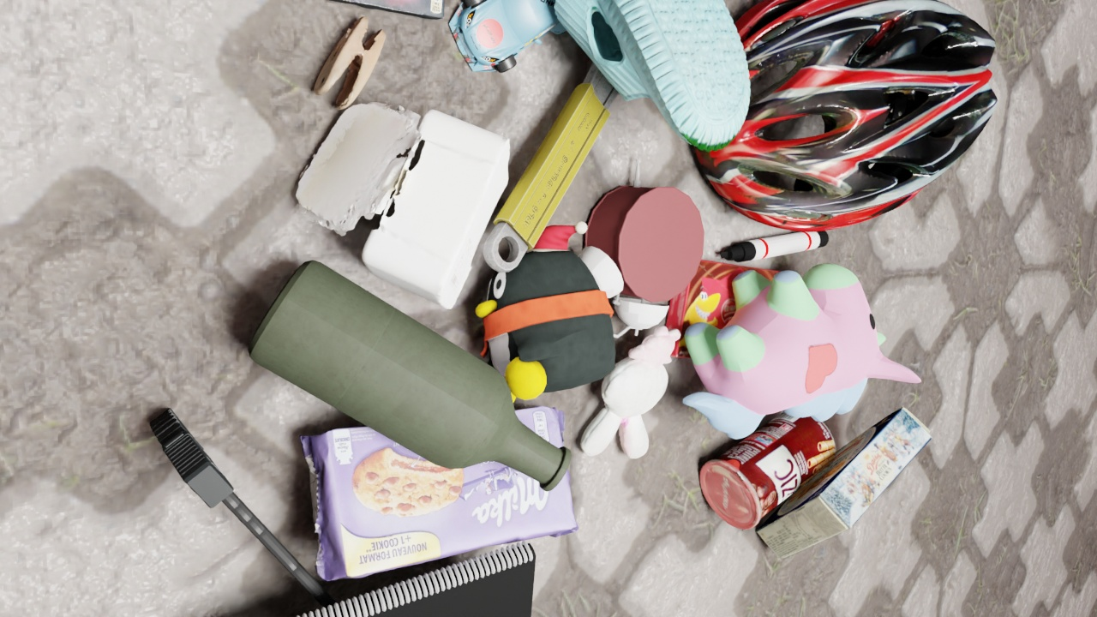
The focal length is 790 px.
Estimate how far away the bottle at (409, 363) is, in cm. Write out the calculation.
Edge pixels: (271, 304), (566, 474)
True size ≈ 21.3 cm
Apparent size = √((566 - 271)² + (474 - 304)²) = 340 px
Distance = focal length · true size / apparent size = 790 · 21.3 / 340 = 49.5 cm
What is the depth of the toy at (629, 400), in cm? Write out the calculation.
Edge pixels: (664, 326), (626, 454)
True size ≈ 11.3 cm
Apparent size = √((664 - 626)² + (454 - 326)²) = 134 px
Distance = focal length · true size / apparent size = 790 · 11.3 / 134 = 66.6 cm
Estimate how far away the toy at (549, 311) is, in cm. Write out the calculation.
Edge pixels: (550, 225), (550, 392)
True size ≈ 12.1 cm
Apparent size = 392 - 225 = 167 px
Distance = focal length · true size / apparent size = 790 · 12.1 / 167 = 57.2 cm
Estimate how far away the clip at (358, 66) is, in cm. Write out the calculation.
Edge pixels: (367, 17), (317, 94)
True size ≈ 5.8 cm
Apparent size = √((367 - 317)² + (94 - 17)²) = 92 px
Distance = focal length · true size / apparent size = 790 · 5.8 / 92 = 49.8 cm
